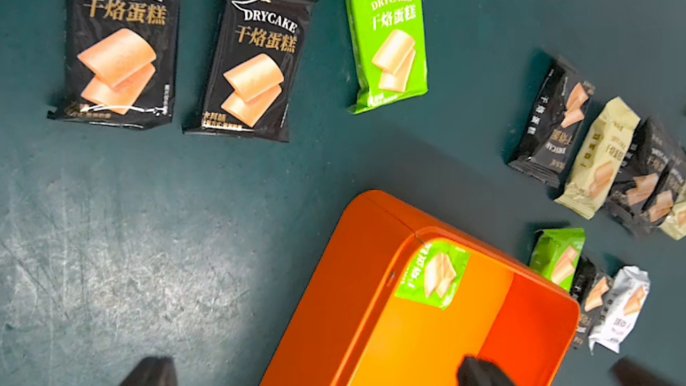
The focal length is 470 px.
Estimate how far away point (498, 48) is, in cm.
30.8
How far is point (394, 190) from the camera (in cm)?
29.5
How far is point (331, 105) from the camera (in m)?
0.259
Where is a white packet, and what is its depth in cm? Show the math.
Position in the image: (623, 302)
Edges: (604, 346), (638, 268)
Size in the image = √((638 − 604)² + (346 − 268)²) = 85 px
True size ≈ 7.6 cm
Depth = focal length × true size / size in the image = 470 × 7.6 / 85 = 42.0 cm
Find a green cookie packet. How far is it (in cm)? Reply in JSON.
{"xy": [557, 249], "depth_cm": 37.0}
